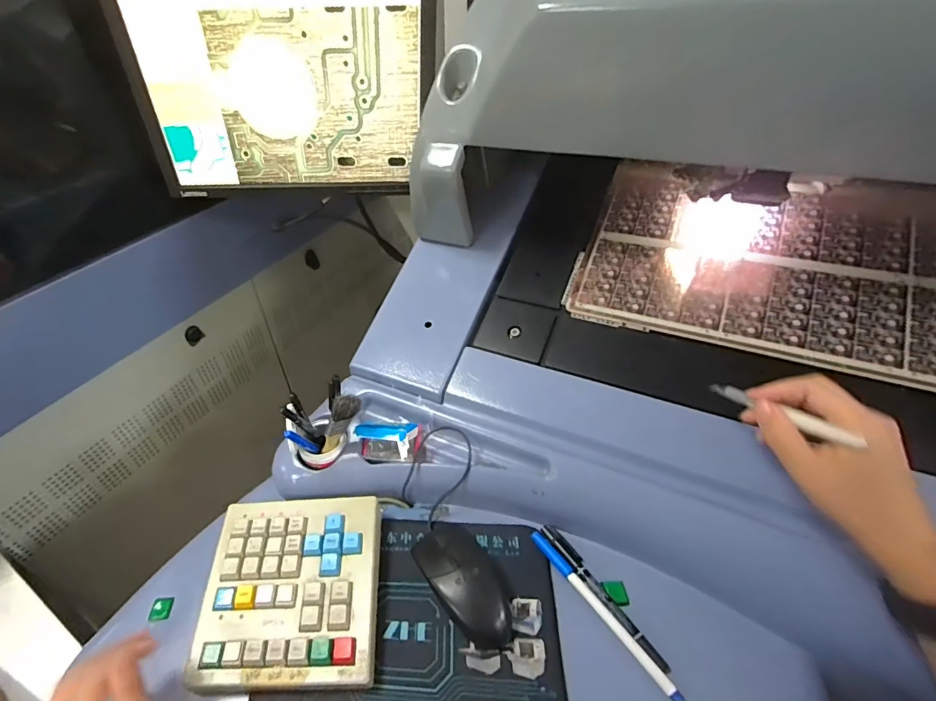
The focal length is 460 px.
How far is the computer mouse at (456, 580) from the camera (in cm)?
42.0
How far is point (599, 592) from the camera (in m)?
0.41
